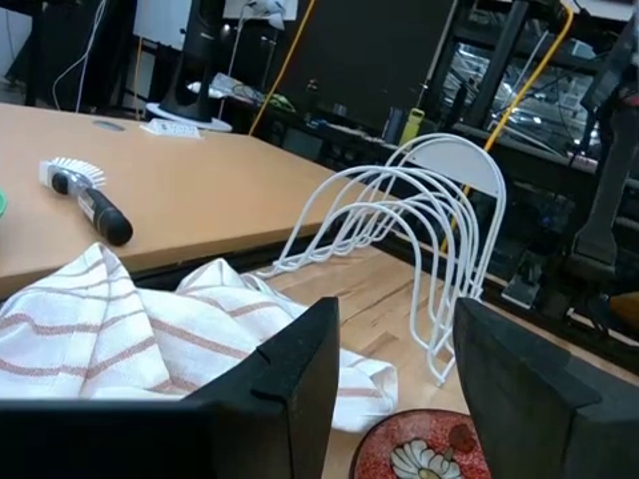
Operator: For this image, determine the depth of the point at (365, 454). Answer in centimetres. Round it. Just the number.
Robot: 31
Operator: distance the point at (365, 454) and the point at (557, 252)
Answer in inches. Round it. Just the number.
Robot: 22
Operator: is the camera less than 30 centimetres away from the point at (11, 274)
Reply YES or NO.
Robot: NO
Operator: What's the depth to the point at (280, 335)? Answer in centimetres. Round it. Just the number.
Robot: 8
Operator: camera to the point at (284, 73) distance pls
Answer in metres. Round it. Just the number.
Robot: 2.76
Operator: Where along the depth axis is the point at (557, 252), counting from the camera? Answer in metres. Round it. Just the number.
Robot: 0.70
